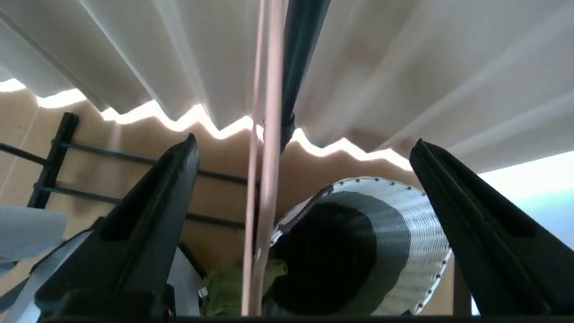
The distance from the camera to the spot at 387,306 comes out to 28.5 inches.
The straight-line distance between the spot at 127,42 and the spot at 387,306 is 34.0 inches.
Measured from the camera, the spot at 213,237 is 38.2 inches away.
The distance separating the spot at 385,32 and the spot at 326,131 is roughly 19.4 inches.
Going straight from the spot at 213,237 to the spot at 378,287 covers 21.0 inches.
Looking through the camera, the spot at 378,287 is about 31.4 inches away.
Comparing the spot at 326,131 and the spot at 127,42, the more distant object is the spot at 326,131.
